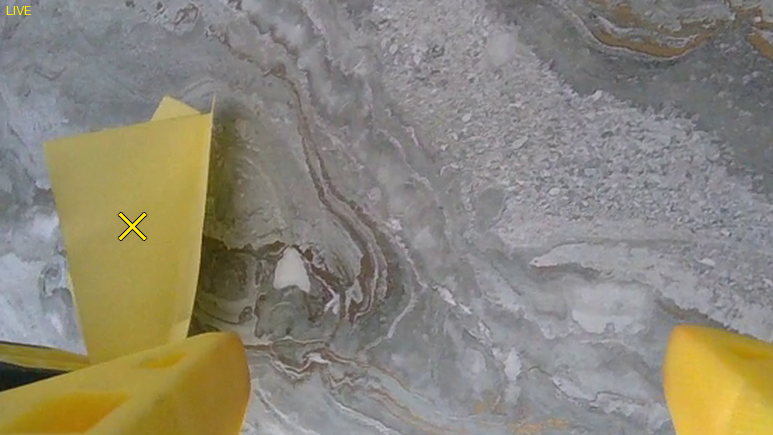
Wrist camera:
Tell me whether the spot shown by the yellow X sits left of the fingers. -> Yes.
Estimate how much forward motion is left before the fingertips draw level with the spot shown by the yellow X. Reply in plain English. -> 13.9 cm along the approach axis.
